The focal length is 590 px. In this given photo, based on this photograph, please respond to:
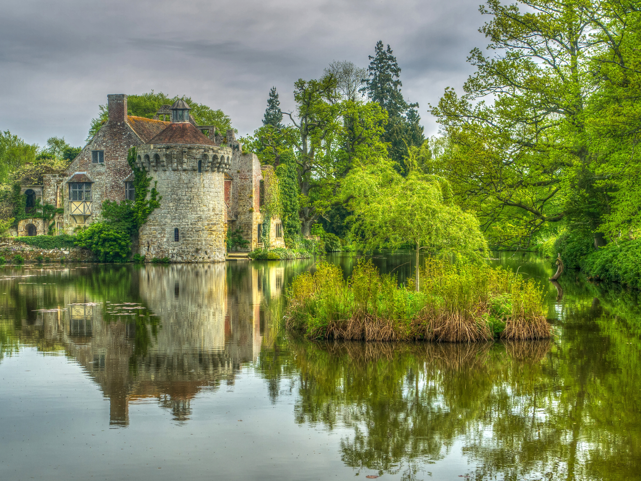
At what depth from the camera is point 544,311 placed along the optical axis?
1272 centimetres

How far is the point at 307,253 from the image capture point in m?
49.9

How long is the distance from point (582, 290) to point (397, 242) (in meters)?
9.81

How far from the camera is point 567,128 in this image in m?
23.8

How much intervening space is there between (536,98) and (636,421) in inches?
801

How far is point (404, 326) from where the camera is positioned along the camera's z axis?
11.8 meters

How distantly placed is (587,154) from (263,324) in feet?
55.5

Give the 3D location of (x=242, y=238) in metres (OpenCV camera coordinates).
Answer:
(-6.16, -0.18, 46.59)

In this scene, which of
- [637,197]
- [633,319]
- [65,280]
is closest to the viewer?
[633,319]

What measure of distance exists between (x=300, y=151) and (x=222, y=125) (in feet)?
54.0

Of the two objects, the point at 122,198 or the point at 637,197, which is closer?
the point at 637,197

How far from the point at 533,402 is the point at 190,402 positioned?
4587mm

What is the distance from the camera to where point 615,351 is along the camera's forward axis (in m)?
11.0

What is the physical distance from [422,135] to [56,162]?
3774 centimetres

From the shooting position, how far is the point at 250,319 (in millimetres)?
14781

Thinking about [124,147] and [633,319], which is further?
[124,147]

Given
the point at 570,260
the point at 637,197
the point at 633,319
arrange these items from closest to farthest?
1. the point at 633,319
2. the point at 637,197
3. the point at 570,260

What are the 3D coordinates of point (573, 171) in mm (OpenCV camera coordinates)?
(10131, -2761, 23516)

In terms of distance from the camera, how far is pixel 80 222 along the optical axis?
137 feet

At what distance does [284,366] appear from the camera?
9.86 meters

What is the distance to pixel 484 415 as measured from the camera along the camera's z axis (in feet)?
24.0

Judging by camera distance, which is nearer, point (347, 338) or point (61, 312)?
point (347, 338)

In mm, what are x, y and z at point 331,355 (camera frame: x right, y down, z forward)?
(209, 2100, 10773)
